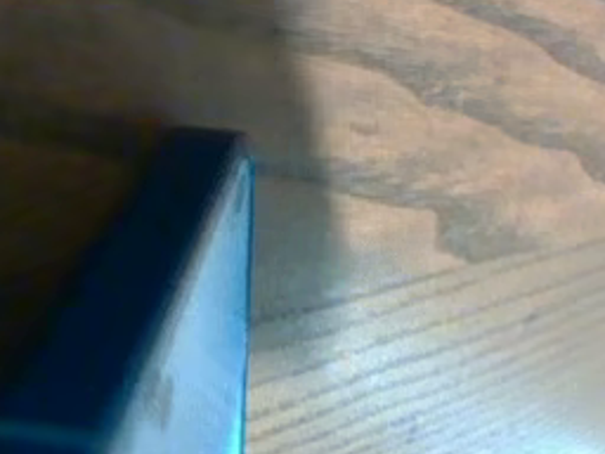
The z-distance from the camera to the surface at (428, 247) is 0.12m.
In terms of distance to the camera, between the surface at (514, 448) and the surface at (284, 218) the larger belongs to the surface at (514, 448).
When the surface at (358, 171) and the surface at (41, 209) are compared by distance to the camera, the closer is the surface at (41, 209).
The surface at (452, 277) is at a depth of 0.13m.
